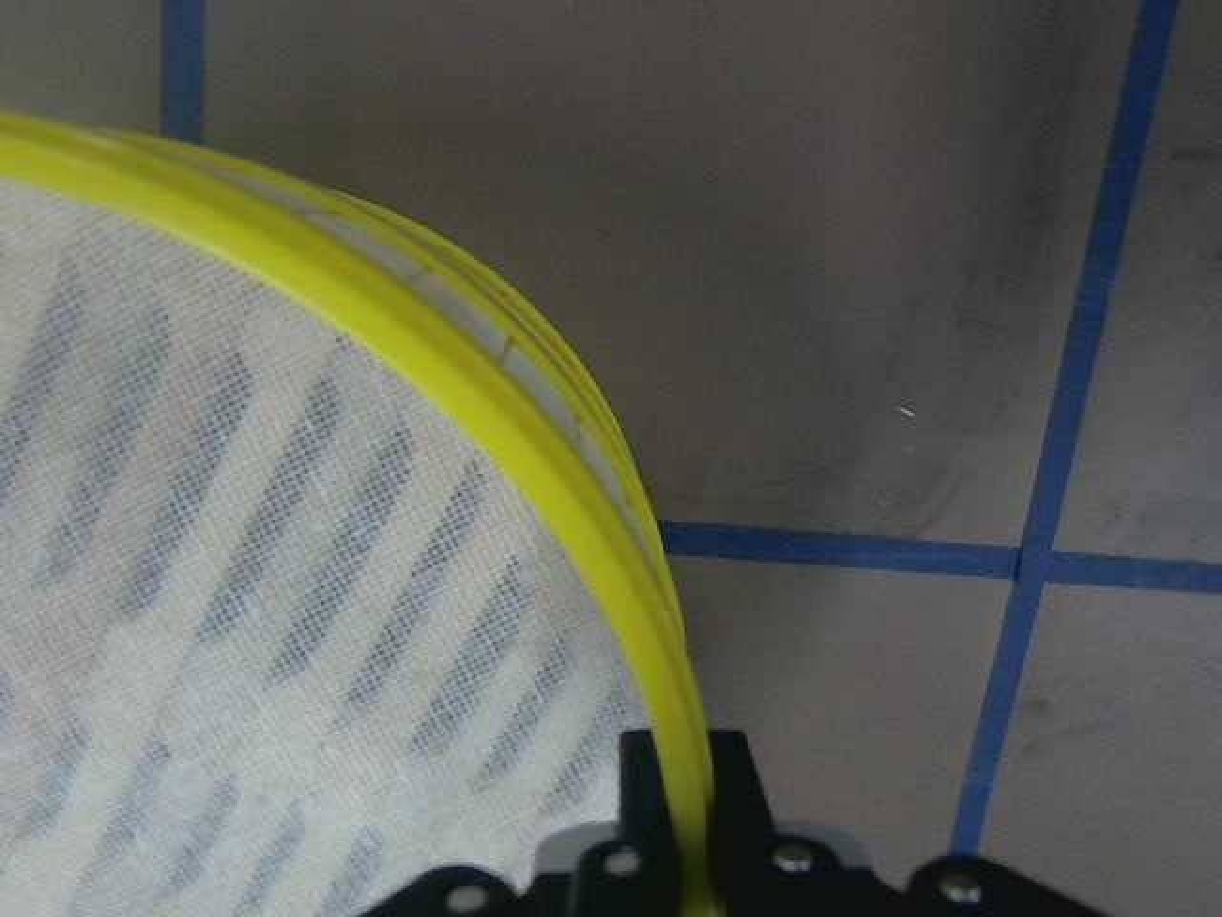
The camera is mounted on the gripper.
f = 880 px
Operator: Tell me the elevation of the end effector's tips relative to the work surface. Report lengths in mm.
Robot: Around 95 mm.
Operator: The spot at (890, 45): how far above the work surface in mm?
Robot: Around 0 mm.
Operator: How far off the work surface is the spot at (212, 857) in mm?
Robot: Around 89 mm.
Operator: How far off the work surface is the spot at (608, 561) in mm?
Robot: Around 127 mm.
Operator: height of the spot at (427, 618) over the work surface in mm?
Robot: Around 93 mm.
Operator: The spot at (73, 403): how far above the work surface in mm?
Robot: Around 93 mm.
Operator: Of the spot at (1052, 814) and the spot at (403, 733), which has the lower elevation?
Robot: The spot at (1052, 814).
